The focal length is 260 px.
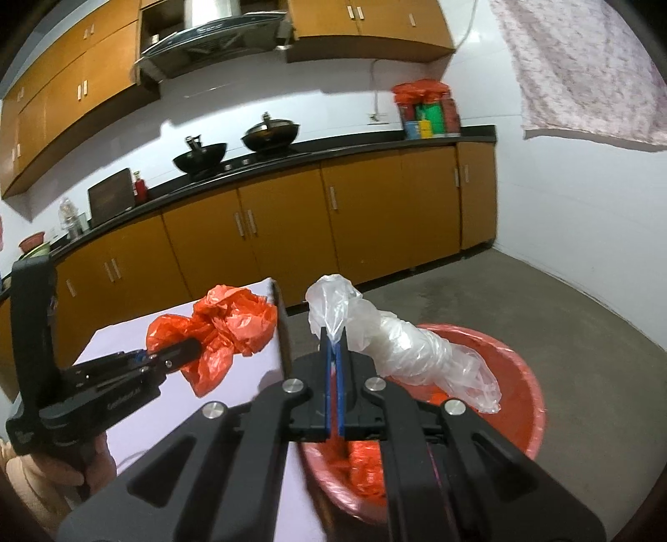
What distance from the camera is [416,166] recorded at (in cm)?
117.3

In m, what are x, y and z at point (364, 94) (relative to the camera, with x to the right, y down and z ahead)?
(0.225, -1.227, 1.458)

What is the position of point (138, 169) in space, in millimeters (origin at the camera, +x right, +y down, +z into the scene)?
(-1289, -682, 1240)

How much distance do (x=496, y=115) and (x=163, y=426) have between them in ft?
6.262

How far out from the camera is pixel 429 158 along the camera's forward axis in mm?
1172

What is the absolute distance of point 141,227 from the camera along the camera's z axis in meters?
0.929

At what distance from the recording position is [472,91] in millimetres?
1194

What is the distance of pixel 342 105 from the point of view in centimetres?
145.7

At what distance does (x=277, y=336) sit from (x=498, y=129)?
1.666 metres

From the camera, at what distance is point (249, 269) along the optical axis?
1155 mm

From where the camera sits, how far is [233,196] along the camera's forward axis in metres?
1.015

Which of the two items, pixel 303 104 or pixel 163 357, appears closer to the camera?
pixel 163 357

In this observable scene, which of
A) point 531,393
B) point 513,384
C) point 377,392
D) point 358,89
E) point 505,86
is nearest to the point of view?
point 377,392

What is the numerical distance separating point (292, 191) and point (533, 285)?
4.412 ft

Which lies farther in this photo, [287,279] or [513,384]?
[287,279]

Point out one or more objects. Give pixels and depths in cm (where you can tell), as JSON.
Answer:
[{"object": "clear plastic bag", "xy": [399, 350]}, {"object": "red basin", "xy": [521, 376], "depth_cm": 22.7}]

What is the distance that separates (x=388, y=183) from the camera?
117.4 cm

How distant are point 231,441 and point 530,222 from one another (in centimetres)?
168.3
